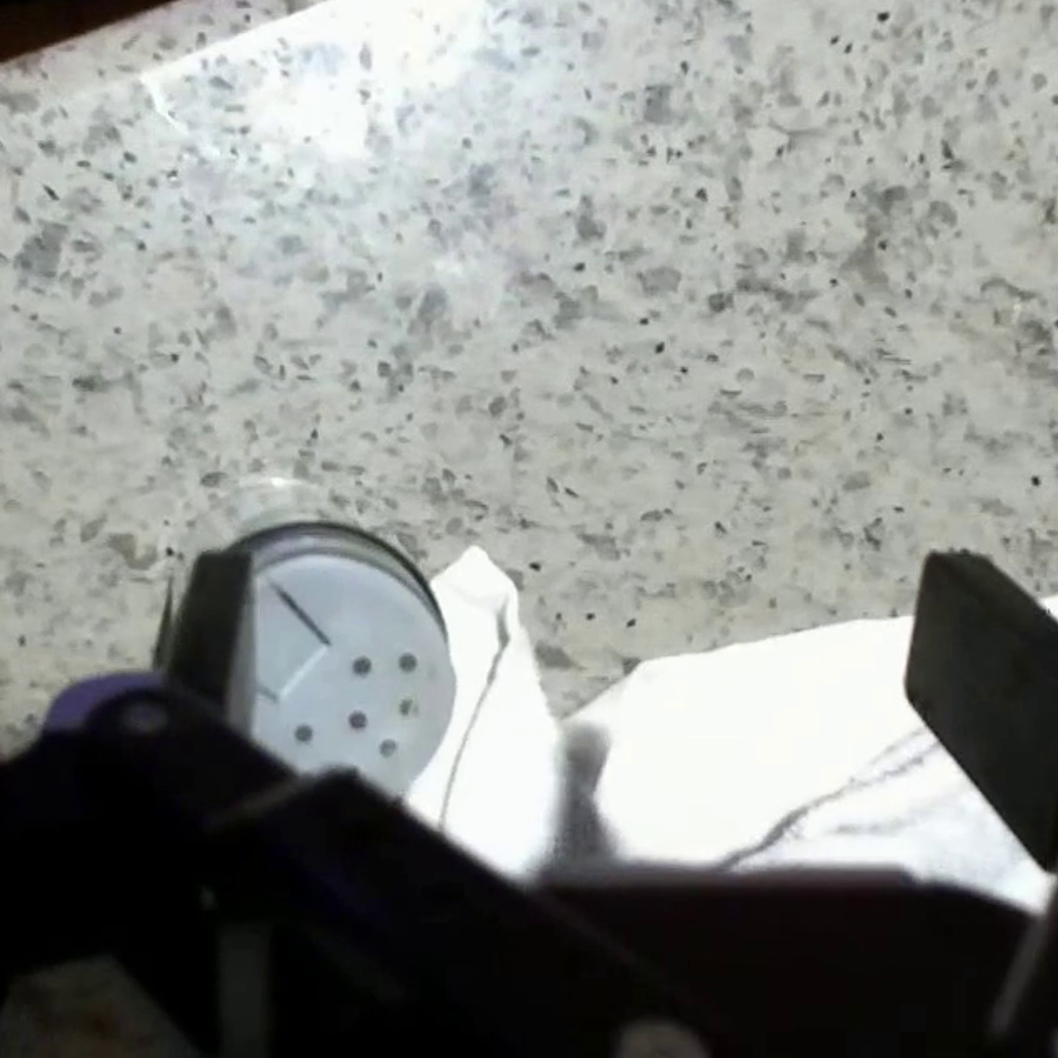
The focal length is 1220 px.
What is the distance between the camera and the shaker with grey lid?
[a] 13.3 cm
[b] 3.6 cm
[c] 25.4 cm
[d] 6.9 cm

[c]

